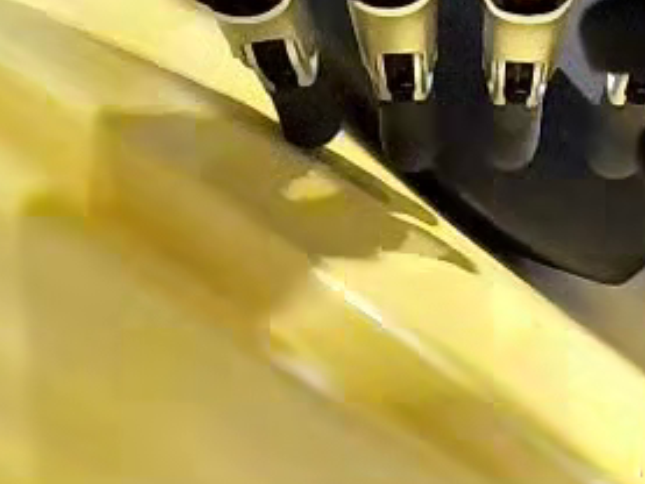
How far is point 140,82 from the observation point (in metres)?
0.124

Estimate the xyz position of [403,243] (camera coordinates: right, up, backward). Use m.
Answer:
(0.016, 0.000, -0.139)

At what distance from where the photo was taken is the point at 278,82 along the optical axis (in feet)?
0.499

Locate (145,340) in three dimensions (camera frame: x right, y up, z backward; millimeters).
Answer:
(-26, -15, -112)

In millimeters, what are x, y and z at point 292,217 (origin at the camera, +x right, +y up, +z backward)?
(-4, 3, -112)

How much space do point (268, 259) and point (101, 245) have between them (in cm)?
2.4

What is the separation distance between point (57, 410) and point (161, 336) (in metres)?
0.024

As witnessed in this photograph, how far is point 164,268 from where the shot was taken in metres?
0.106

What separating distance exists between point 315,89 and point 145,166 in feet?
0.207

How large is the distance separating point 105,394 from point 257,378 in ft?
0.087

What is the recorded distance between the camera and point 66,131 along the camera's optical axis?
0.103 m

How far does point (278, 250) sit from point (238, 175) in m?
0.018

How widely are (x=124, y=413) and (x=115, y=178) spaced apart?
0.124 ft

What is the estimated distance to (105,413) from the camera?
0.388 feet

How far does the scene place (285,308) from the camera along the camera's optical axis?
0.102 metres

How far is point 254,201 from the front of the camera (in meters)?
0.108

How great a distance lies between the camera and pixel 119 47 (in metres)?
0.136

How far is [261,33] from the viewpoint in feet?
0.456
